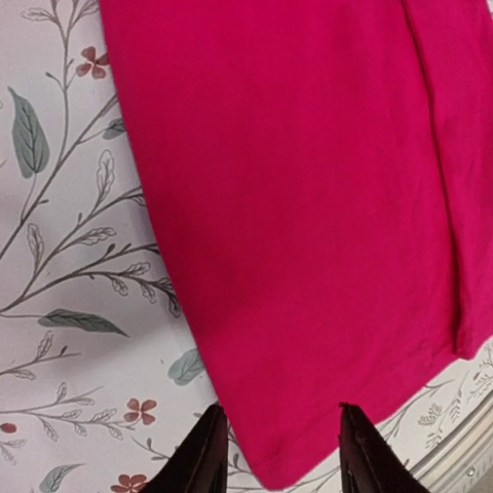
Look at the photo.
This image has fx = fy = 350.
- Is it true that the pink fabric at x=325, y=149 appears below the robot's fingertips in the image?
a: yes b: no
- b
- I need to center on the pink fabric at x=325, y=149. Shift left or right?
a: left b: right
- b
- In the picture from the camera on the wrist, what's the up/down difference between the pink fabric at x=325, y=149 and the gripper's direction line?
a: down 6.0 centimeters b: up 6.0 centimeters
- b
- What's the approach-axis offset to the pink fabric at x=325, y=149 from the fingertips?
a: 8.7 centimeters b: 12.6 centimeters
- a
